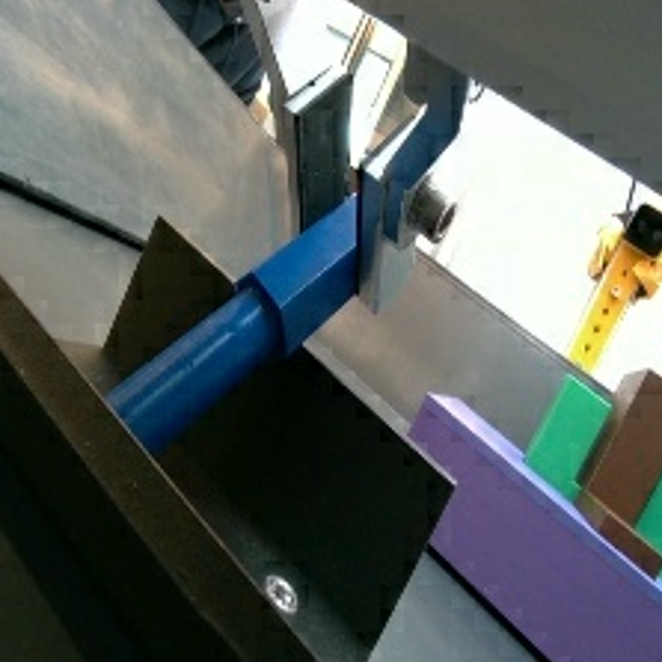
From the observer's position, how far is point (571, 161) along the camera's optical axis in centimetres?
118.7

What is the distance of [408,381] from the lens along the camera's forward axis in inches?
21.69

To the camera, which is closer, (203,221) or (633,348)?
(203,221)

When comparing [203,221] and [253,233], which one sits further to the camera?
[253,233]

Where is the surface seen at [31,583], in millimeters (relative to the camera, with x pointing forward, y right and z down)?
(84, -56, 35)

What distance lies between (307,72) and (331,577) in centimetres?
10.7

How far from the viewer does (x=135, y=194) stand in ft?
1.175

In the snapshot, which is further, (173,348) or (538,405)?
(538,405)

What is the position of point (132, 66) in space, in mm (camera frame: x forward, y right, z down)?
(390, -168, -167)

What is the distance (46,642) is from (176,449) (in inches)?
2.65

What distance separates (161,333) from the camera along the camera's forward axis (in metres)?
0.157

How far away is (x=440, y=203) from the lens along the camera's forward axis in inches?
4.48

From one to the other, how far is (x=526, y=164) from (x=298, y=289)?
1247 millimetres

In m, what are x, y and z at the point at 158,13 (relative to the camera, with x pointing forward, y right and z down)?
(0.447, -0.166, -0.230)

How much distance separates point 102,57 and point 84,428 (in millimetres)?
365

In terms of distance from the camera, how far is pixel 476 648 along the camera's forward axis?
188 mm

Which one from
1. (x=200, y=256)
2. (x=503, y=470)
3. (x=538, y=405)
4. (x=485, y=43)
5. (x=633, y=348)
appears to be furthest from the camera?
(x=633, y=348)

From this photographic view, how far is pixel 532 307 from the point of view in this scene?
115.7 centimetres

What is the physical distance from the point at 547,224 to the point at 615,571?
108.3 centimetres

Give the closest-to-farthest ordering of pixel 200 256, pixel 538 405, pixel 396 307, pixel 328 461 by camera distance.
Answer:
pixel 328 461 → pixel 200 256 → pixel 538 405 → pixel 396 307

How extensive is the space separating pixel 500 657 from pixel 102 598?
17.4 centimetres

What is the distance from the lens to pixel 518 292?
1.173 meters

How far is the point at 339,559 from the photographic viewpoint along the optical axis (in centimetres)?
12.9
